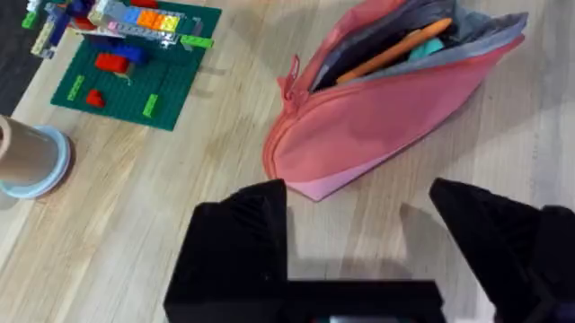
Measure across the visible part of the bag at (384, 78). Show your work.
Real size ≈ 12.0 cm
Edge pixels: (337, 23), (429, 132)
Size in pixels = sqrt((429 - 337)^2 + (132 - 23)^2) = 143 px
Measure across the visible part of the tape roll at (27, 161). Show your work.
Real size ≈ 5.7 cm
Edge pixels: (29, 126), (29, 184)
Size in pixels = 184 - 126 = 58 px
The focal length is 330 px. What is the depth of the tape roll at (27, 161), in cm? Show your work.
Distance = focal length * real size / size in pixels = 330 * 5.7 / 58 = 32.4 cm
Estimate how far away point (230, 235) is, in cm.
13.9
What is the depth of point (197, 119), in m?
0.345
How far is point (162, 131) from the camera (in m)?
0.346
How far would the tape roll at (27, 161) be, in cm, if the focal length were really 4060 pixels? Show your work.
Distance = focal length * real size / size in pixels = 4060 * 5.7 / 58 = 399.0 cm
